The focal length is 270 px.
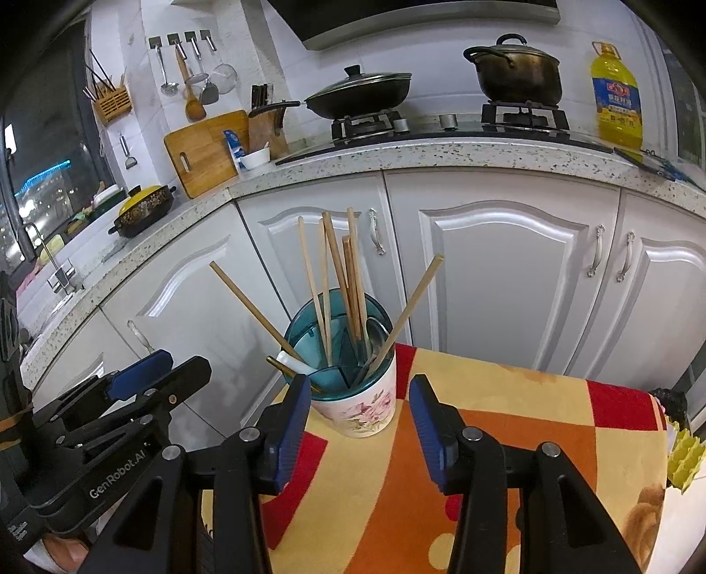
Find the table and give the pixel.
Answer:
[508,442]

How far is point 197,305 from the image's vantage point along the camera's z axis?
639mm

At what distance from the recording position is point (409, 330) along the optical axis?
2.389ft

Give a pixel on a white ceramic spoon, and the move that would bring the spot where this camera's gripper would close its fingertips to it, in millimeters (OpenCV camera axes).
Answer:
(294, 360), offset (-65, 12, 144)

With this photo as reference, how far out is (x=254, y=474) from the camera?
0.064 m

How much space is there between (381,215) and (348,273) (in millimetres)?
290

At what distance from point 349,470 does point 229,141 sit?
3.591 feet

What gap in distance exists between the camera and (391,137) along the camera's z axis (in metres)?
0.450

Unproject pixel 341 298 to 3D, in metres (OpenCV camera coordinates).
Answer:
(-0.017, -0.017, 0.309)

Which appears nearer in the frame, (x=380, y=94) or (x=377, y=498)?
(x=377, y=498)

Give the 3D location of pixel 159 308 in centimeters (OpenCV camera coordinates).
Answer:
(-48.0, -1.2, 53.7)

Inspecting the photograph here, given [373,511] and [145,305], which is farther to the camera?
[145,305]

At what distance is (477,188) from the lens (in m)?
0.399

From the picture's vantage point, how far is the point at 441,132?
1.357ft

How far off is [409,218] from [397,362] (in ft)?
0.935

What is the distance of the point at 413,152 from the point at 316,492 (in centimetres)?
51.0

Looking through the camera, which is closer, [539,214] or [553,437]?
[553,437]

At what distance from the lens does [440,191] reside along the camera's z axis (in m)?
0.436

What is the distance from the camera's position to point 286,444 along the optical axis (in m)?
0.079

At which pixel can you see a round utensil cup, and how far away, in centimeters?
(360, 406), 25.1 centimeters
